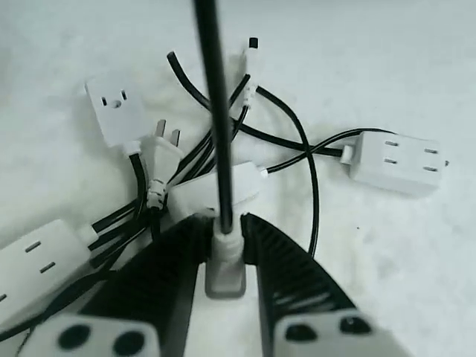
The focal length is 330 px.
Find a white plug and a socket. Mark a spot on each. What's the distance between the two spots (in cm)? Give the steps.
White plug: at (224, 271), depth ≈ 12.1 cm
Socket: at (115, 111), depth ≈ 20.1 cm
Gap in the image plane ≈ 10.1 cm
Depth gap = 20.1 - 12.1 = 8.0 cm
Straight-line distance = √(gap in the image plane² + depth gap²) = √(10.1² + 8.0²) = 12.9 cm
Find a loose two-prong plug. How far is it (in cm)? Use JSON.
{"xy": [167, 149], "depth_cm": 19.7}
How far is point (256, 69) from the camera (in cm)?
22.9
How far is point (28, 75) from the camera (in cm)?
23.1
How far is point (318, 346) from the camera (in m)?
0.071
